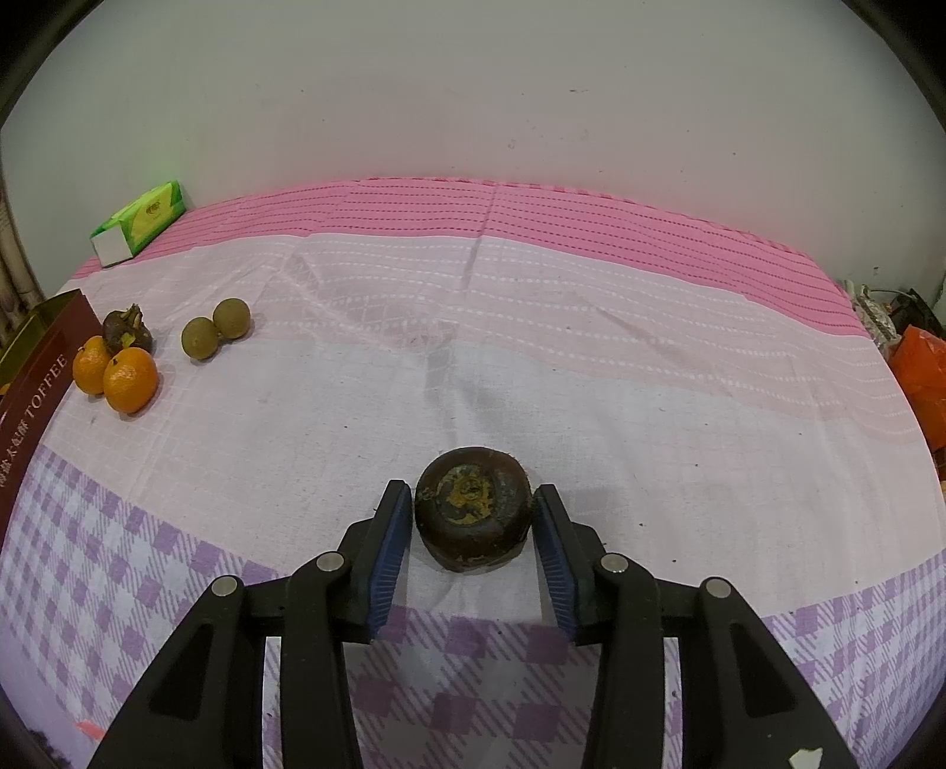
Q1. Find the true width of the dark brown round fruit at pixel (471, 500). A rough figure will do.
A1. approx. 3 centimetres

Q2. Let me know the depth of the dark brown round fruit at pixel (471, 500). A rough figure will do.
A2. approx. 10 centimetres

